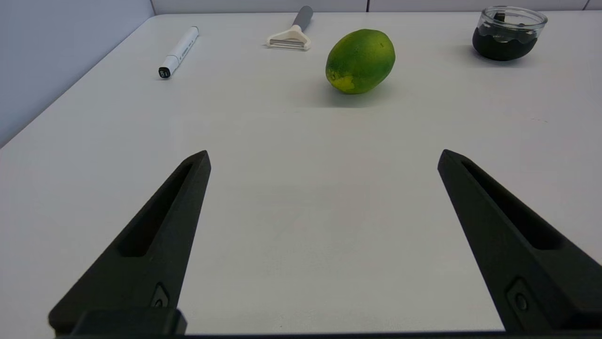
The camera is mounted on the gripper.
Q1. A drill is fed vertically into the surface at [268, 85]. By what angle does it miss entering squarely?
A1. 0°

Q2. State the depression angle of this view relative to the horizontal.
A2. 43°

